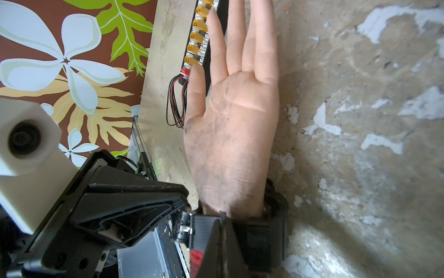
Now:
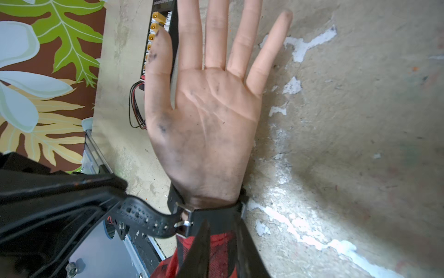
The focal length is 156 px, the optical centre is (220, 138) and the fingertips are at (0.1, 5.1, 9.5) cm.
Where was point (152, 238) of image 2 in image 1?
[177, 243]
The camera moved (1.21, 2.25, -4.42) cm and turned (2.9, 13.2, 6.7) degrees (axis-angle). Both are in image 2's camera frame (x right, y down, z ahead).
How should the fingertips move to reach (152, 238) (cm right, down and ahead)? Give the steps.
Match in image 1: (177, 243)
Lens distortion: small
With the camera's turn undone = (177, 243) rotated by (-2.9, -13.2, -6.7) degrees = (148, 272)
Parallax in y = 272 − 238 = 34 px
Pixels from centre = 272 − 138 = 134 px
Depth = (focal length × move down − pixels from centre × move ahead) ÷ parallax = (156 × 2.25 − 134 × (-4.42)) ÷ 34 = (351 − (-592.28)) ÷ 34 = 943.28 ÷ 34 = 27.7 cm
Right of the camera ≈ -12.2 cm
Down from the camera ≈ 16.6 cm
From the fingertips = (right, down, depth) − fingertips = (-12.2, 16.6, 27.7) − (0.1, 5.1, 9.5) = (-12.3, 11.5, 18.2) cm
Would closing now pinch that exact spot? no
